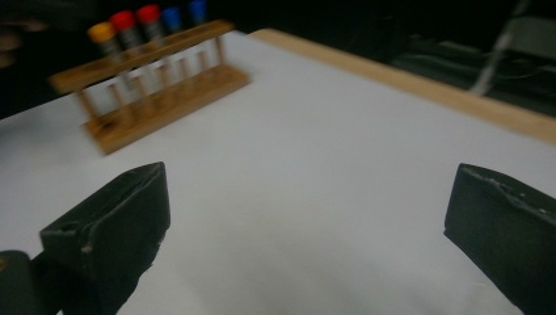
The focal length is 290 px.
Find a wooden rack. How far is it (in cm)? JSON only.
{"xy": [117, 127], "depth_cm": 36.6}
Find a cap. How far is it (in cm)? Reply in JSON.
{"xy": [101, 32], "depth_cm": 31.4}
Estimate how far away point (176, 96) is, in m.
0.412
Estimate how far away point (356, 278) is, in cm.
23.0
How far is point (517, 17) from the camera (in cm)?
126.0
